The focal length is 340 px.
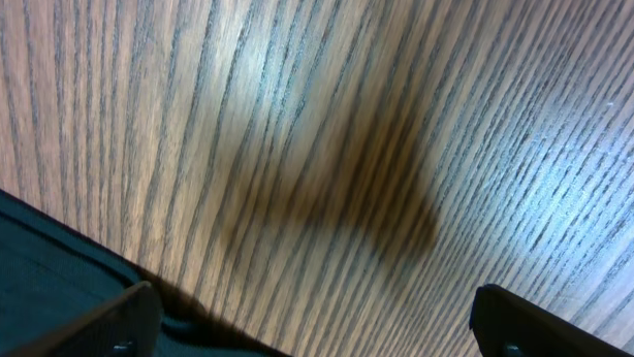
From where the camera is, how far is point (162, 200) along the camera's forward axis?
0.417ft

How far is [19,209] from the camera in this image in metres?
0.14

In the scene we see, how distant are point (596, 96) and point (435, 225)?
0.192 ft

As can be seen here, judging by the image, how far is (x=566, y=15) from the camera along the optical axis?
3.47 inches

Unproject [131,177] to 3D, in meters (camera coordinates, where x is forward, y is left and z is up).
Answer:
(0.126, 0.070, 0.000)

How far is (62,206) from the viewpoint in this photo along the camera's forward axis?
13.6 cm

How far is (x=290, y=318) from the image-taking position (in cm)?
13.7

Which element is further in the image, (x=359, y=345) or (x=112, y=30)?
(x=359, y=345)

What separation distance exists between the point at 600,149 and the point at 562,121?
1.5cm

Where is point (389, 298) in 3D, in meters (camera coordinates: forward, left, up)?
(0.127, -0.028, -0.046)

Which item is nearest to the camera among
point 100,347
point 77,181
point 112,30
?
point 100,347

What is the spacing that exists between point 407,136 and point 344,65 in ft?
0.10

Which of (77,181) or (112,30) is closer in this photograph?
(112,30)

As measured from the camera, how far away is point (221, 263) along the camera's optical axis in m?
0.13

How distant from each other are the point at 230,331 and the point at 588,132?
14.9 cm

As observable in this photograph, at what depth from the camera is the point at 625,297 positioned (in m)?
0.11

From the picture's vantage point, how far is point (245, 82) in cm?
10.7

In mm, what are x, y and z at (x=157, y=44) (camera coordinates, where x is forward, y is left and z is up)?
(107, 51, 43)

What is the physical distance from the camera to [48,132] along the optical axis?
0.409 feet

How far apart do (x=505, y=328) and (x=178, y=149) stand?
0.369ft

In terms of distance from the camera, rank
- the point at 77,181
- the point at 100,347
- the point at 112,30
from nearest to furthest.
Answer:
the point at 100,347 → the point at 112,30 → the point at 77,181

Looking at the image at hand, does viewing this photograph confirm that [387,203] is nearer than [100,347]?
No

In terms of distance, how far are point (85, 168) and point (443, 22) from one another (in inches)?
5.33
